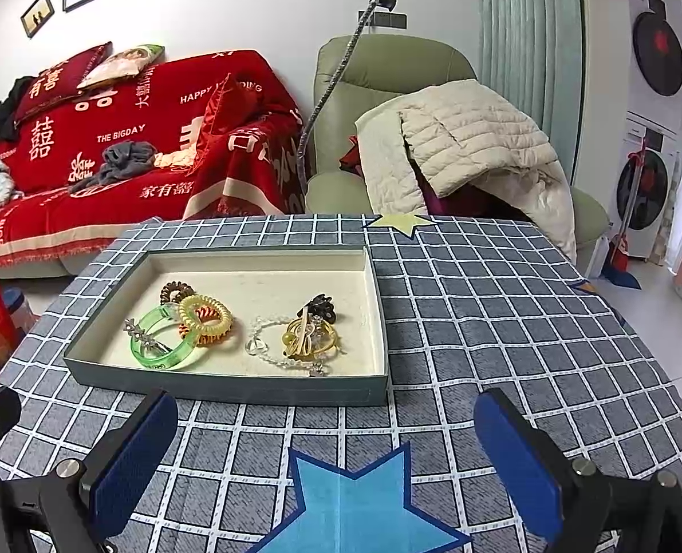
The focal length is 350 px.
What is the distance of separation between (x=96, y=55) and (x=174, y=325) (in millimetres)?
2083

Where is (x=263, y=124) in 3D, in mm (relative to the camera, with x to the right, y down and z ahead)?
(-295, -594, 1256)

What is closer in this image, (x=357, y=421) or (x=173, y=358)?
(x=357, y=421)

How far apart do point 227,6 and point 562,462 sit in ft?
7.009

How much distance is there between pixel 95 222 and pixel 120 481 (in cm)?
134.9

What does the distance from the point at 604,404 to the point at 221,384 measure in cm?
33.6

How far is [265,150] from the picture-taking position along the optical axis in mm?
996

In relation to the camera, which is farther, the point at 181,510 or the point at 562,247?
the point at 562,247

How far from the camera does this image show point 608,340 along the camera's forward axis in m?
0.315

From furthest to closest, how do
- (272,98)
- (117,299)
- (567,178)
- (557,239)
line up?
(272,98), (567,178), (557,239), (117,299)

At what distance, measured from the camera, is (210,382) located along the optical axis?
0.244 m

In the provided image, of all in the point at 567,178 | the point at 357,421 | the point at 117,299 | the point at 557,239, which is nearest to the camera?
the point at 357,421

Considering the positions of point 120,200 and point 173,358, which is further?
point 120,200

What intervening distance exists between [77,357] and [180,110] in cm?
157.4

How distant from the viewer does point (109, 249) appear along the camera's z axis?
48.9cm

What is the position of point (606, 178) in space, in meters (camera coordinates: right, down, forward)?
(1.155, -0.436, 1.164)

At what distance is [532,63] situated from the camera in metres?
1.097

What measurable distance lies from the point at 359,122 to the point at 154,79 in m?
1.193

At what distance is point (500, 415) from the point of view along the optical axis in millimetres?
88

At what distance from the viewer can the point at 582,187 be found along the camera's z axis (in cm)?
117.4

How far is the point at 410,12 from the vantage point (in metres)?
1.477

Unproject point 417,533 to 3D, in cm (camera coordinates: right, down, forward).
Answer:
(4.9, 15.6, 17.0)

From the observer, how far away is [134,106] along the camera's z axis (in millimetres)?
1419
